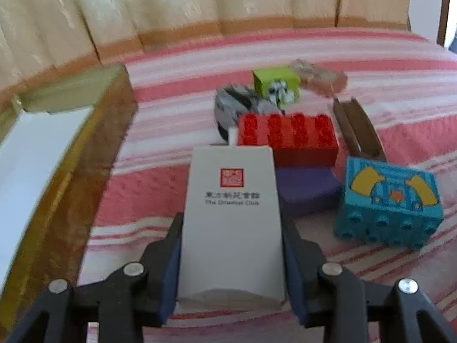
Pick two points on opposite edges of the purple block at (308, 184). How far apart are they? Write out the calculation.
Actual span ≈ 3.0 cm
Edge pixels: (308, 167), (308, 214)
Span in pixels = 214 − 167 = 47 px
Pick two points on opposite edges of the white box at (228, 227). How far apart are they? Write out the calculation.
Actual span ≈ 4.0 cm
Edge pixels: (183, 227), (280, 227)
Span in pixels = 280 − 183 = 97 px
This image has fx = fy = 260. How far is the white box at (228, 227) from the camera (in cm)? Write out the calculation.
Depth = focal length × actual span ÷ span in pixels = 260 × 4.0 ÷ 97 = 10.7 cm
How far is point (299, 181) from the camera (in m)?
0.153
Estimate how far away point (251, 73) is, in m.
0.327
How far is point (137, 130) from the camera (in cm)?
25.0
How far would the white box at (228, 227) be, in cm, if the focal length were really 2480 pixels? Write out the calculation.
Depth = focal length × actual span ÷ span in pixels = 2480 × 4.0 ÷ 97 = 102.3 cm
